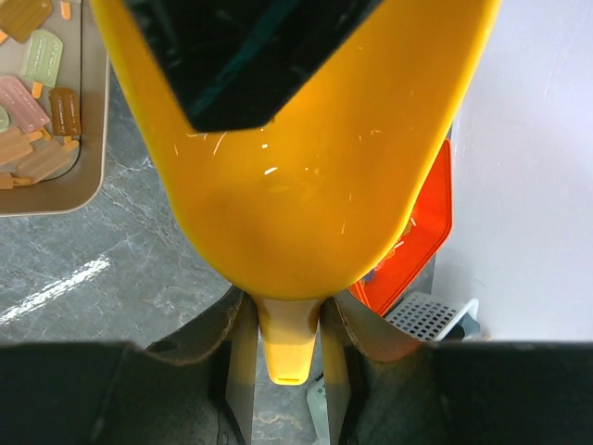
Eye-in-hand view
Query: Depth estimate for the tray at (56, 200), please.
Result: Approximately 186 mm
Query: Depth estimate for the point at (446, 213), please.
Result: Approximately 503 mm
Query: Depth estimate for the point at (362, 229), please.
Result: Approximately 98 mm
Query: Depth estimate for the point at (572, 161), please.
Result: Approximately 441 mm
